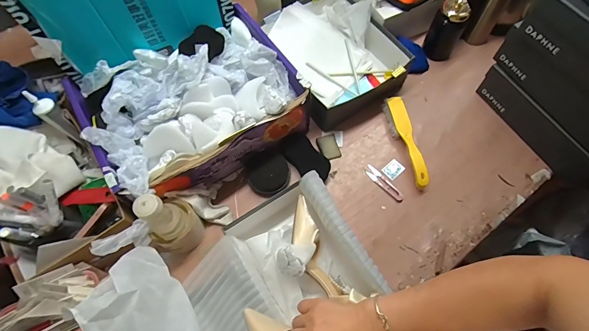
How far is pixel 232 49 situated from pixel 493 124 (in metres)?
0.634

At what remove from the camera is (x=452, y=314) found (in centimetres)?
36.1

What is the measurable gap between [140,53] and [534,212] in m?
1.190

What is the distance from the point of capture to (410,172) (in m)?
0.721

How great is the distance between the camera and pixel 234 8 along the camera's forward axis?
2.439 feet

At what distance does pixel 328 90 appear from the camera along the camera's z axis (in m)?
0.799

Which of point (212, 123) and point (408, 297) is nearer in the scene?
point (408, 297)

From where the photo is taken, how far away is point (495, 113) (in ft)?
2.509

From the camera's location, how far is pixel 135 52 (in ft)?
2.186

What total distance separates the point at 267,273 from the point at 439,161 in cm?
45.1

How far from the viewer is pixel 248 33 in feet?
2.438

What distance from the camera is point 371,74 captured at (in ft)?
2.673

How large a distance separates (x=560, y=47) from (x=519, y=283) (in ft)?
1.550

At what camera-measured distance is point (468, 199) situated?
2.245ft

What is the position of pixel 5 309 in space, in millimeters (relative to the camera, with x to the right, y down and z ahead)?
(-496, 249, 587)

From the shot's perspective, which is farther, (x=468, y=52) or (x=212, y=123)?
(x=468, y=52)

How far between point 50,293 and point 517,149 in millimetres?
947

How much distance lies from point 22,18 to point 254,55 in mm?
375

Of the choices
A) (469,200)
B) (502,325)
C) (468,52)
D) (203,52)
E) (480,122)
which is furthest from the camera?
(468,52)

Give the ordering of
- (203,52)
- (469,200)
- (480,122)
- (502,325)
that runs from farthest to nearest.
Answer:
(480,122) → (469,200) → (203,52) → (502,325)

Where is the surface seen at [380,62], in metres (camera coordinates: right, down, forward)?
(0.223, -0.266, 0.835)

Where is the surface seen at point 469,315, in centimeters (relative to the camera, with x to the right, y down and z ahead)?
(19.7, 16.9, 35.3)

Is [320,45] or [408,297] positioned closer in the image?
[408,297]
